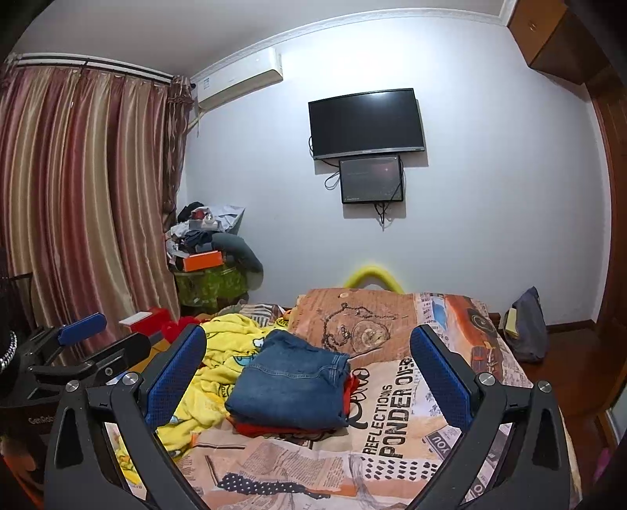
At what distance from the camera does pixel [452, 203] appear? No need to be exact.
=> Roughly 4 ft
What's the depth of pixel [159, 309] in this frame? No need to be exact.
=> Roughly 4 ft
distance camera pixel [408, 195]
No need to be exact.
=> Roughly 4 ft
